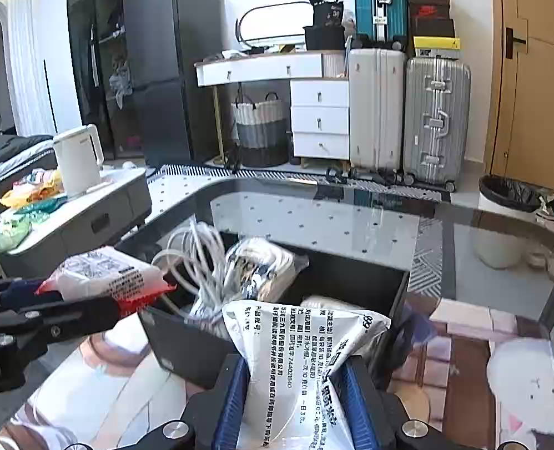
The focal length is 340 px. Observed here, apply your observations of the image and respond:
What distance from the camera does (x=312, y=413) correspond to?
98 millimetres

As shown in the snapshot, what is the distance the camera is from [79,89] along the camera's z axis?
2.539 m

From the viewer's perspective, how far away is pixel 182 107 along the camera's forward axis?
218.3cm

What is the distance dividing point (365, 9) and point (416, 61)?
39.8cm

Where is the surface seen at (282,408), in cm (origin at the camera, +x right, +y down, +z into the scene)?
(0.2, 6.1, 10.2)

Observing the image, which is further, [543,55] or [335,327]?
[543,55]

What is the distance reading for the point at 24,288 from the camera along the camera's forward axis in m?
0.162

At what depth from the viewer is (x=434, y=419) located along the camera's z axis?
7.78 inches

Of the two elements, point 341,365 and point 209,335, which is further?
point 209,335

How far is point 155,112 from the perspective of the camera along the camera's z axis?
2295 mm

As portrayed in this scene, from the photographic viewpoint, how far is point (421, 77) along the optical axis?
1545 millimetres

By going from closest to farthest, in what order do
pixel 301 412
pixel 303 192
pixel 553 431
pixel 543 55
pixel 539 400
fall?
1. pixel 301 412
2. pixel 553 431
3. pixel 539 400
4. pixel 303 192
5. pixel 543 55

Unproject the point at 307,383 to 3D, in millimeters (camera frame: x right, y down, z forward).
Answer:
(10, 54, 107)

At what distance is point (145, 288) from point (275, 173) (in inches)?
76.60

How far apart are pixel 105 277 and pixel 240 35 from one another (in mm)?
2490

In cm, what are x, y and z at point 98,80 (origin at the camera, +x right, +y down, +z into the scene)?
(-151.4, -129.5, 245.2)

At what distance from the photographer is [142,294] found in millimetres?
179

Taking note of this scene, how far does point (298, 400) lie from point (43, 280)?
16.9 cm

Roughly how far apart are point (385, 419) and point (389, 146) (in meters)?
1.895

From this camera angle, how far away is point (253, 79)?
1952 mm

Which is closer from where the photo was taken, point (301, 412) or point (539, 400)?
point (301, 412)

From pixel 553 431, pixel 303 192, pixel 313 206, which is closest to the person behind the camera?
pixel 553 431

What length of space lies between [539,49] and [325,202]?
213.5 cm
